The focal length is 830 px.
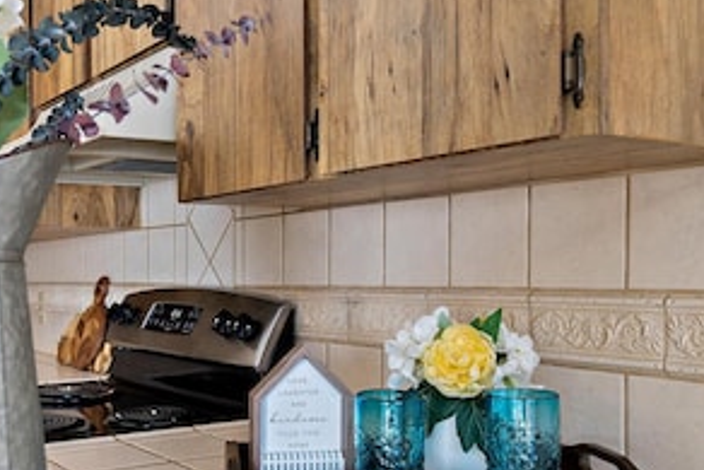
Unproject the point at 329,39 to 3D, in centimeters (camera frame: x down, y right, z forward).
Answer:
(-25, -3, 111)

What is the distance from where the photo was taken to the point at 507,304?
1.24 meters

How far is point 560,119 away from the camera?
0.84 metres

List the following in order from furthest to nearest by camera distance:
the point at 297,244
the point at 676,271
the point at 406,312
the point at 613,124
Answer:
the point at 297,244 > the point at 406,312 > the point at 676,271 > the point at 613,124

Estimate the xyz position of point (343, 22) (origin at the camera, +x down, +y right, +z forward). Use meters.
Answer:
(-0.27, -0.02, 1.09)

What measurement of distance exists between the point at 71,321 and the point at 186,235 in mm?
909

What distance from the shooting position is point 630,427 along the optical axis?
1084 millimetres

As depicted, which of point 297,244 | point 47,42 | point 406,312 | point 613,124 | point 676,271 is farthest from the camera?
point 297,244

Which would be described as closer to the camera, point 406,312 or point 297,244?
point 406,312

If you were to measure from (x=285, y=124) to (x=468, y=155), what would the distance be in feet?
1.15

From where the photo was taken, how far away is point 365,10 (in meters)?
1.06

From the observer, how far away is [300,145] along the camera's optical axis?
3.91 feet

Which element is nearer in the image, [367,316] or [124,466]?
[124,466]

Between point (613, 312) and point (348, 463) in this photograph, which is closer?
point (348, 463)

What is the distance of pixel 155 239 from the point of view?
7.22 feet

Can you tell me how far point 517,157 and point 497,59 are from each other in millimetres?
136

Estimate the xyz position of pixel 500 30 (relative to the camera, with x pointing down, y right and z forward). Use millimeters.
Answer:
(-207, 146, 895)

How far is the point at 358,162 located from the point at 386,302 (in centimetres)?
43

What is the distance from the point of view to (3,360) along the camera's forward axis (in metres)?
0.45

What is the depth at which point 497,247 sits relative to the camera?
4.14ft

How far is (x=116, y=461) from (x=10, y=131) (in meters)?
0.80

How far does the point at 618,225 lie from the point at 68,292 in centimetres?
215

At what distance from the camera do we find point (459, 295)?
131 cm
